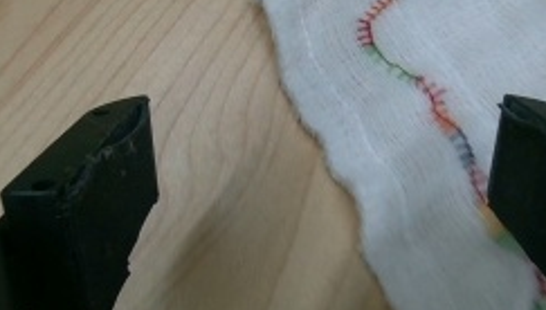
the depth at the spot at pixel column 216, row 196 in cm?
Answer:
13
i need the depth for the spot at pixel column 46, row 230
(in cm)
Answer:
7
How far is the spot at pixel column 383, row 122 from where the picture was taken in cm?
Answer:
13
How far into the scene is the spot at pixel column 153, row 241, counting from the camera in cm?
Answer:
12
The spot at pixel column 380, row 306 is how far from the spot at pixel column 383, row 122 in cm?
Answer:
5
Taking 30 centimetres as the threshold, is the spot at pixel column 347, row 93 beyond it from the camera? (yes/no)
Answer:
No
